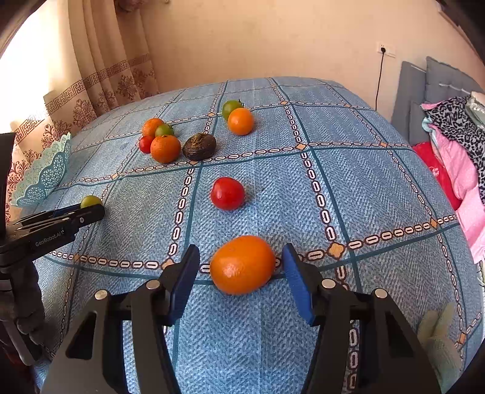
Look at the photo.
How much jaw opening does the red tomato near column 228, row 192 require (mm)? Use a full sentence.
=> The red tomato near column 228, row 192 is roughly 28 millimetres across.
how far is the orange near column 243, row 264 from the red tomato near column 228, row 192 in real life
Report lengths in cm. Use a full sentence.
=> A straight line from the red tomato near column 228, row 192 to the orange near column 243, row 264 would be 6.5 centimetres long.
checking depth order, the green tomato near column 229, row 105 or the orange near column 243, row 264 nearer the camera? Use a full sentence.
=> Depth-wise, of the green tomato near column 229, row 105 and the orange near column 243, row 264, the nearer is the orange.
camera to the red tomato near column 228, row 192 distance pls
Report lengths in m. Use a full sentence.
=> The camera is separated from the red tomato near column 228, row 192 by 0.149 metres.
